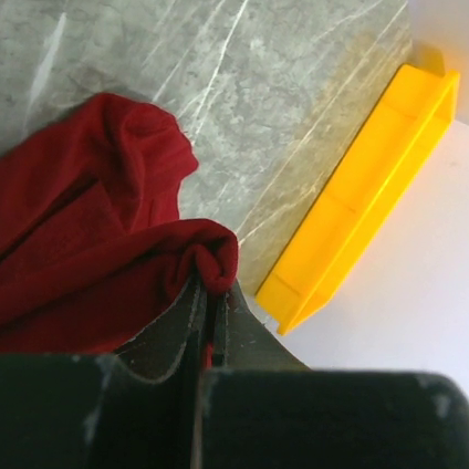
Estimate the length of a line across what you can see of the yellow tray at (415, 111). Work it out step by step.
Real size ~ 34.2 cm
Opposite edges: (280, 323), (437, 76)
Apparent size = sqrt((437 - 280)**2 + (323 - 76)**2) = 293 px
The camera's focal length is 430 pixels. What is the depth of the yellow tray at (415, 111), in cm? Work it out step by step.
Depth = focal length * real size / apparent size = 430 * 34.2 / 293 = 50.2 cm
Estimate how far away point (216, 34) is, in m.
0.212
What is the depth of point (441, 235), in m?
0.704
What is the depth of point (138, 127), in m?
0.185
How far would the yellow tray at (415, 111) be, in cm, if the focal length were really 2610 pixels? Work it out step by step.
Depth = focal length * real size / apparent size = 2610 * 34.2 / 293 = 304.6 cm
